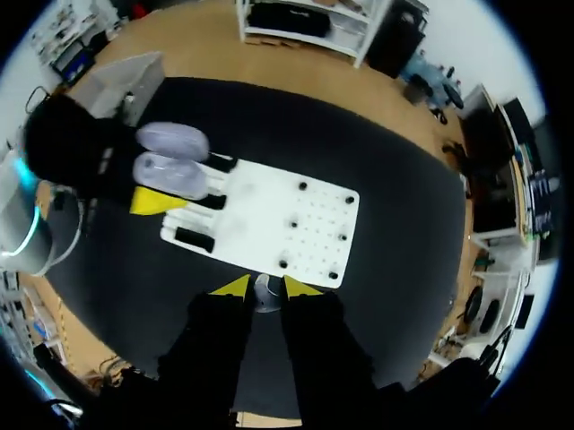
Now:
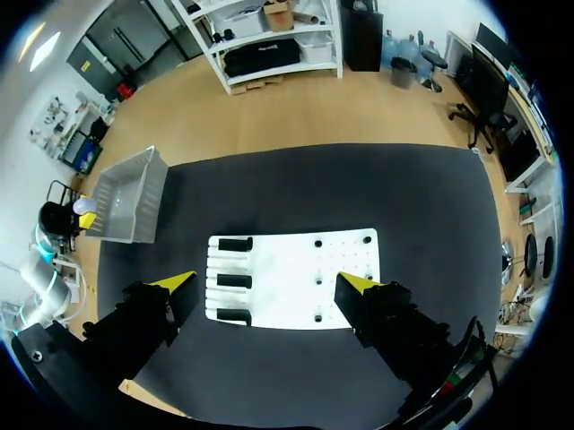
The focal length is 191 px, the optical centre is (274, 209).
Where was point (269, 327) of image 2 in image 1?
[228, 262]
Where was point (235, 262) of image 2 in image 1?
[209, 180]
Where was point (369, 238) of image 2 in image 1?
[351, 199]
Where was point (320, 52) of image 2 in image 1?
[348, 37]
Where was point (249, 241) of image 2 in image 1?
[232, 162]
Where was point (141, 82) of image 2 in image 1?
[158, 6]
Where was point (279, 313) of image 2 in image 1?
[243, 247]
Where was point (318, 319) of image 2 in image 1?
[283, 264]
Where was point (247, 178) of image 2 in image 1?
[247, 106]
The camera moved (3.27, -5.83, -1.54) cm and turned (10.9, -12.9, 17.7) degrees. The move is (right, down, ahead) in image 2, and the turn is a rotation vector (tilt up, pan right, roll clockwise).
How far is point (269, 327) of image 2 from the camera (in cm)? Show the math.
In image 1: (228, 262)
Lens distortion: too large to triangulate
Estimated depth ≈ 26.8 cm
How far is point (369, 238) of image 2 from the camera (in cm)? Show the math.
In image 1: (351, 199)
Lens distortion: too large to triangulate
Estimated depth ≈ 27.1 cm
